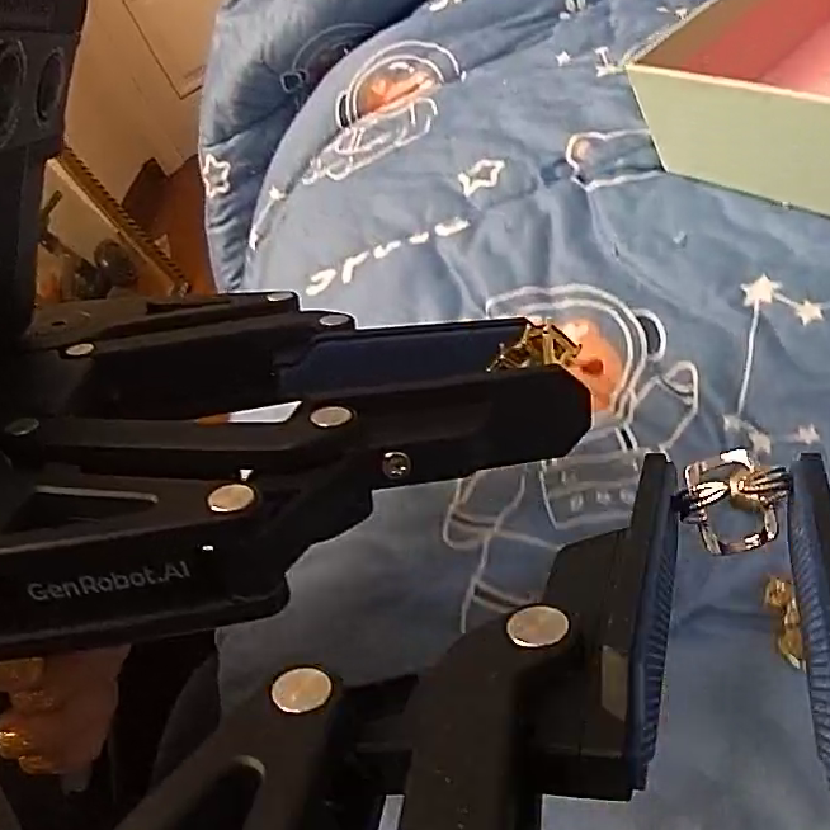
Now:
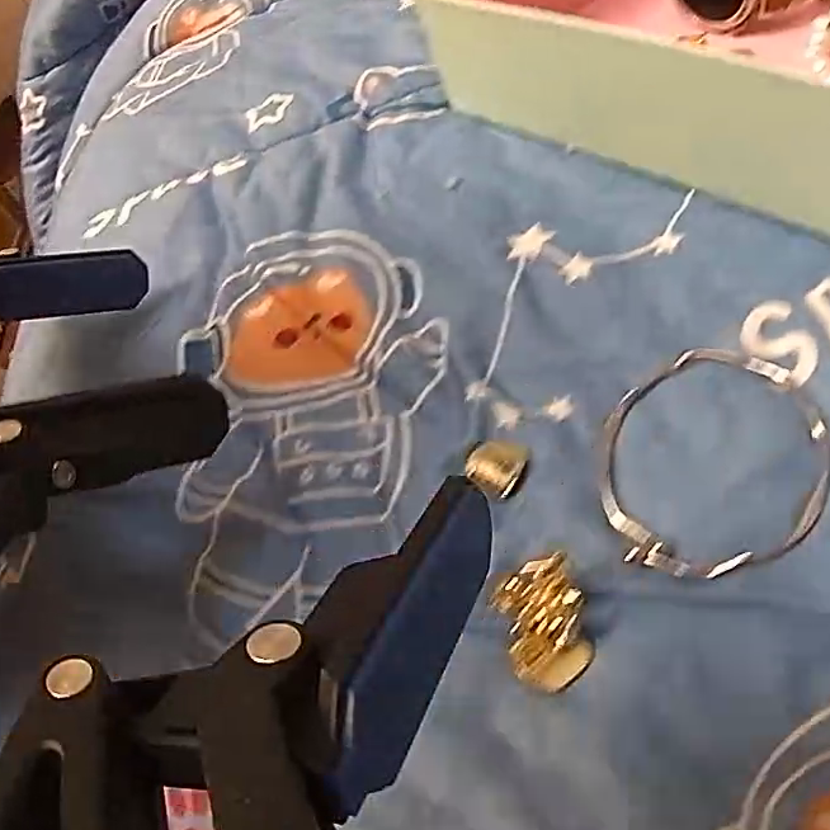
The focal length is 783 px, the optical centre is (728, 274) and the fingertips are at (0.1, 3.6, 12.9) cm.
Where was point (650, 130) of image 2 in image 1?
out of view
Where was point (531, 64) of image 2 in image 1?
[739, 128]
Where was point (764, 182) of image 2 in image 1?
out of view
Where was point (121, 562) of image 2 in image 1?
[378, 591]
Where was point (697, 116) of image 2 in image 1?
out of view
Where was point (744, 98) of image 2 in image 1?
out of view
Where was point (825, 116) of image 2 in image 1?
out of view
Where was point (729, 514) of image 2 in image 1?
out of view
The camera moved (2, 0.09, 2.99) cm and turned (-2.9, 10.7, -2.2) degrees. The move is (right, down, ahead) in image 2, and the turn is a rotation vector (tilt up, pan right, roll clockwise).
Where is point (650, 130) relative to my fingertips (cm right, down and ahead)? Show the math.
Same point in image 1: out of view, so can't triangulate
Depth by eye ≈ 21.3 cm
Right of the camera = (x - centre x) · depth / focal length = (650 - 728) · 21.3 / 783 = -2.1 cm
Down from the camera = (y - centre y) · depth / focal length = (130 - 274) · 21.3 / 783 = -3.9 cm
From the fingertips = (right, down, depth) - fingertips = (-2.1, -3.9, 21.3) - (0.1, 3.6, 12.9) = (-2.2, -7.5, 8.4) cm
Is that point where the fingertips would close? no
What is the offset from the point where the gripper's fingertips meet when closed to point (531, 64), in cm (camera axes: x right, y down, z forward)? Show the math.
Same point in image 1: (739, 128)
Lens distortion: too large to triangulate
Depth by eye ≈ 22.2 cm
Right of the camera ≈ -5.9 cm
Down from the camera ≈ -6.3 cm
From the fingertips = (right, down, depth) - fingertips = (-5.9, -6.3, 22.2) - (0.1, 3.6, 12.9) = (-6.0, -9.9, 9.3) cm
Is that point where the fingertips would close? no
